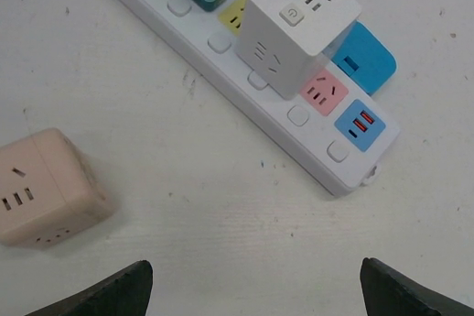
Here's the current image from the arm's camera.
(1) Suppose you trimmed away the left half of the picture. Would most of the beige cube adapter seen at (42, 195) remain?
Solution: no
(2) Would the power strip seen at (339, 147) be left of centre in a horizontally flipped copy of this image?
Solution: yes
(3) If the power strip seen at (339, 147) slides left in the image, does the sideways gap between it and the beige cube adapter seen at (42, 195) get smaller?
Solution: yes
(4) Counting pixel rows from the top of the image, which of the power strip seen at (339, 147) or the beige cube adapter seen at (42, 195) has the lower row index?
Solution: the power strip
(5) Which of the beige cube adapter seen at (42, 195) or the power strip seen at (339, 147) leaves more empty space between itself and the top of the image?
Solution: the beige cube adapter
